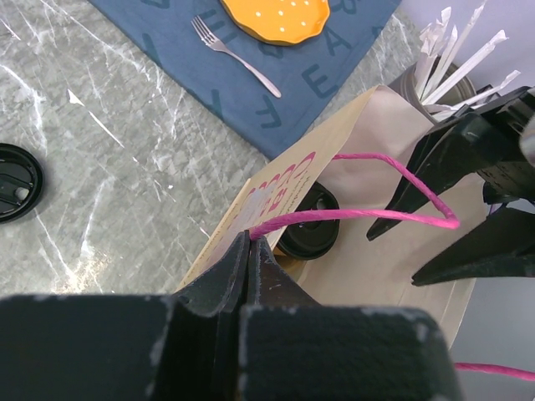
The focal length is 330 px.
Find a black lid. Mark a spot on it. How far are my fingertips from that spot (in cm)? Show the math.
Where the fingertips would meet: at (253, 241), depth ≈ 14.9 cm
Black lid: at (21, 171), depth ≈ 36.5 cm
Ahead = object depth - fingertip depth = 36.5 - 14.9 = 21.6 cm
Right of the fingertips ≈ -27.1 cm
Down from the fingertips ≈ -5.3 cm
Total distance = √(ahead² + right² + down²) = √(21.6² + (-27.1)² + (-5.3)²) = 35.1 cm
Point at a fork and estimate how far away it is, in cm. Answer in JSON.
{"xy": [205, 33], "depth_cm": 48.1}
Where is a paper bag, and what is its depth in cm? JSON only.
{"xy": [361, 271], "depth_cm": 31.2}
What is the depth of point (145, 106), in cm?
43.5
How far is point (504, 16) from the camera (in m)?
0.586
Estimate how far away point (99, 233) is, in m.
0.384
